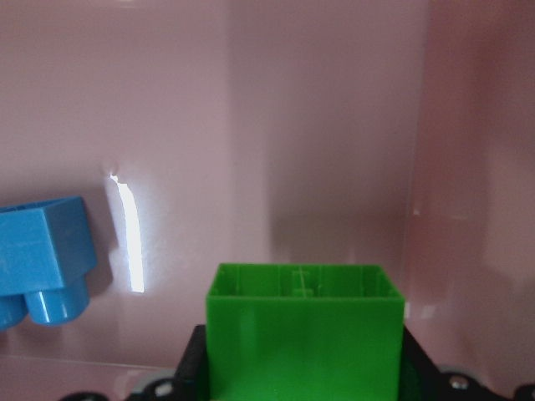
to reach the blue block do the jaws go right? True or false?
False.
How far must the jaws travel forward to reach the level of the blue block? Reply in plain English.
The blue block: 0.014 m.
How should the TCP move vertically in its camera image, up or down, to point straight at the blue block? Reply in plain English.
It has to go up to point at the blue block.
